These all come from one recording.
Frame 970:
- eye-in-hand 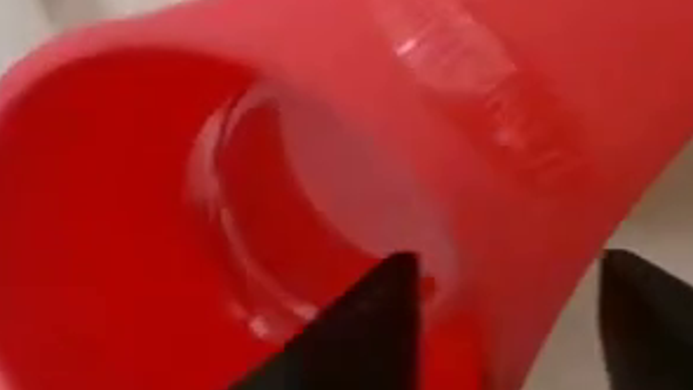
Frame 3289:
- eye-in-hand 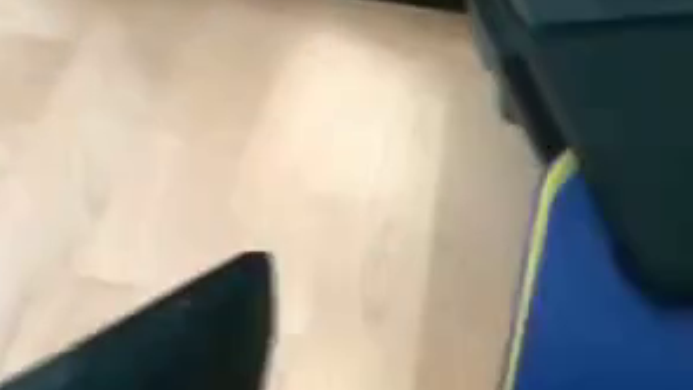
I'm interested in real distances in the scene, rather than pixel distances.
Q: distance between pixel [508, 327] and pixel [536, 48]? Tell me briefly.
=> The Euclidean distance from pixel [508, 327] to pixel [536, 48] measures 225mm.
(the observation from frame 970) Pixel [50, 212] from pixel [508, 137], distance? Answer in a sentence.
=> The segment joining pixel [50, 212] and pixel [508, 137] has a length of 66mm.
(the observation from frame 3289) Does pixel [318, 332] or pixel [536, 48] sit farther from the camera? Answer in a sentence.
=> Between pixel [536, 48] and pixel [318, 332], the one that lies farther from the camera is pixel [318, 332].
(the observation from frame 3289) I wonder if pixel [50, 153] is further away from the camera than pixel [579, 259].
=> Yes
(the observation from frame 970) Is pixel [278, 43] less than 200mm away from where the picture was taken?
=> Yes
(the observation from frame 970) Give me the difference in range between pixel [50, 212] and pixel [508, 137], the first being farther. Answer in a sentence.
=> Behind pixel [508, 137], at a greater camera distance, sits pixel [50, 212], by 27mm.
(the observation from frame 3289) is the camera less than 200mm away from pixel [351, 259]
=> No
